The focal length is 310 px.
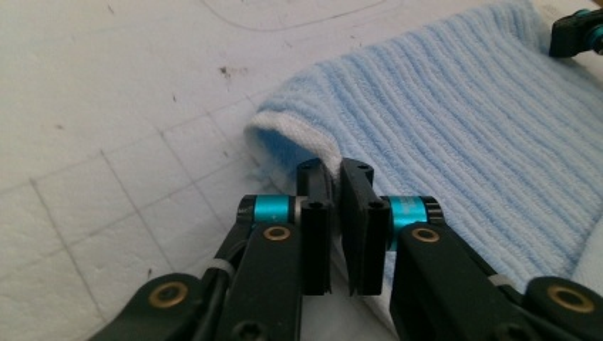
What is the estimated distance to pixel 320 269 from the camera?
76 mm

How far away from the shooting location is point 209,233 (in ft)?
0.326

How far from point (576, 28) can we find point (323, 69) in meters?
0.204

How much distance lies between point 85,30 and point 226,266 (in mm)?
123

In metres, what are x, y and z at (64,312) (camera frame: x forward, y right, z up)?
(0.078, -0.060, -0.036)

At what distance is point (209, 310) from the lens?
0.178 ft

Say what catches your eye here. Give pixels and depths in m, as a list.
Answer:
- towel [462,121]: 0.163 m
- mat [107,93]: 0.114 m

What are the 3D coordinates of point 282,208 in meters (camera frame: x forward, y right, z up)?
(0.079, -0.005, -0.010)

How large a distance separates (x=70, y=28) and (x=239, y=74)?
0.069 m

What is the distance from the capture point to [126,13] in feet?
0.452

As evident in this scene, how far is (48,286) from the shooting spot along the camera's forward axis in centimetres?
8.0

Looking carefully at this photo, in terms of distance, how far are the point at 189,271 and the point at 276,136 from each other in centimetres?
4.9

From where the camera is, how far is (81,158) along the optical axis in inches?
3.91

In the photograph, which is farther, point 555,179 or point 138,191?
point 555,179

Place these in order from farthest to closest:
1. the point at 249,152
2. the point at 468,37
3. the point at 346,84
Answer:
the point at 468,37
the point at 346,84
the point at 249,152

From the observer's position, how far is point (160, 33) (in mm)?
138

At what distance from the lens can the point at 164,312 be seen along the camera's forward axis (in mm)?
51

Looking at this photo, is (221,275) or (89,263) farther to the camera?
(89,263)
